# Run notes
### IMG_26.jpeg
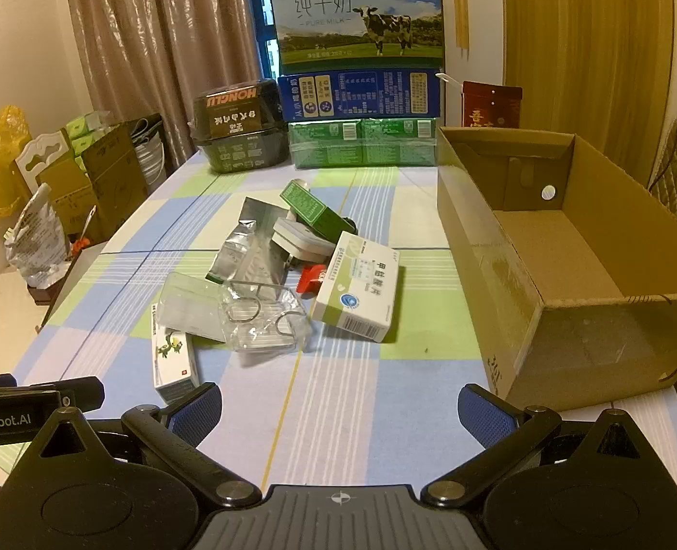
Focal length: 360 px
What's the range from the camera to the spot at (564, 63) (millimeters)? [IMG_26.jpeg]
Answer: 601 millimeters
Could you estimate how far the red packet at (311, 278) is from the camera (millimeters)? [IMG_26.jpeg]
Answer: 393 millimeters
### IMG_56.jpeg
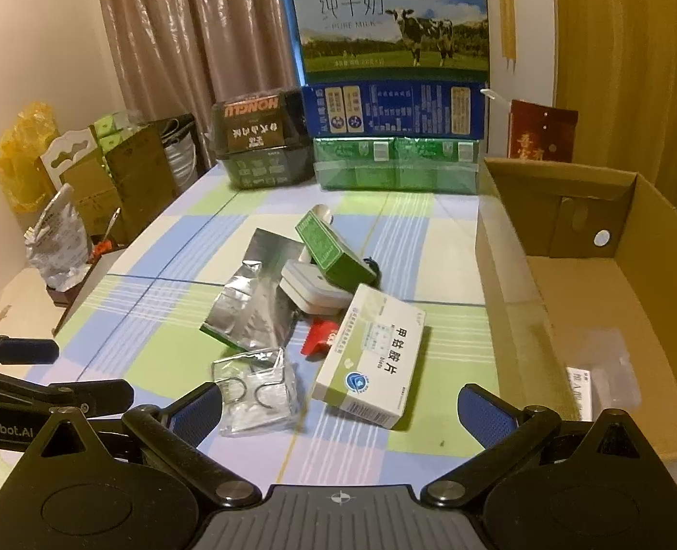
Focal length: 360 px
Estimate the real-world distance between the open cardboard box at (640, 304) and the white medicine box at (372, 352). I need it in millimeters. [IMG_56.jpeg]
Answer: 335 millimeters
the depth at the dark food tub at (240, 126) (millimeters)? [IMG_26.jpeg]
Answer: 626 millimeters
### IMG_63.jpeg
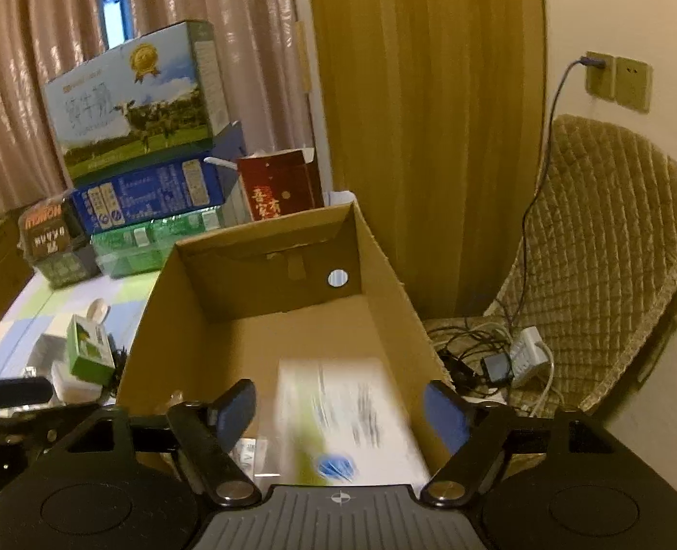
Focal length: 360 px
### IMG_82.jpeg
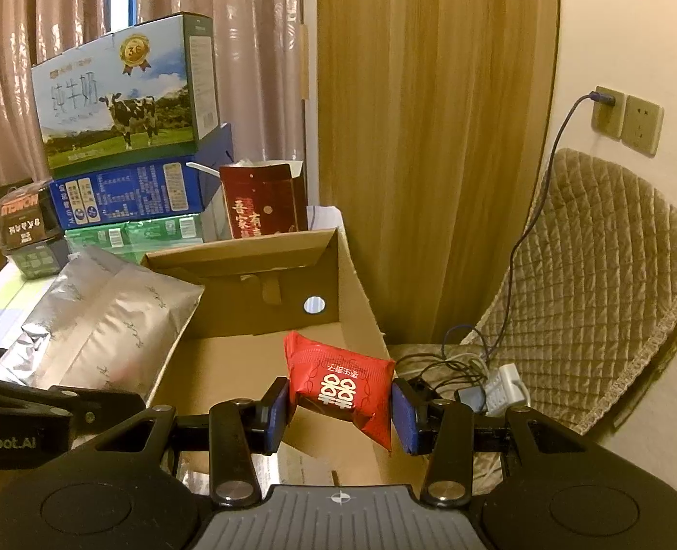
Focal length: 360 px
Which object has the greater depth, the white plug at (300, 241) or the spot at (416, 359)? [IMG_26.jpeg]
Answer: The white plug at (300, 241)
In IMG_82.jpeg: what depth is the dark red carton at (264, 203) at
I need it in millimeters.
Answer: 467 millimeters
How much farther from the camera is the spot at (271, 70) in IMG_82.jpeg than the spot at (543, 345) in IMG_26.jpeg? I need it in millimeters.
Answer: 1062 millimeters
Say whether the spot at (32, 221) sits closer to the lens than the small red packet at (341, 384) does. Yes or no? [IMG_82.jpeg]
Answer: No
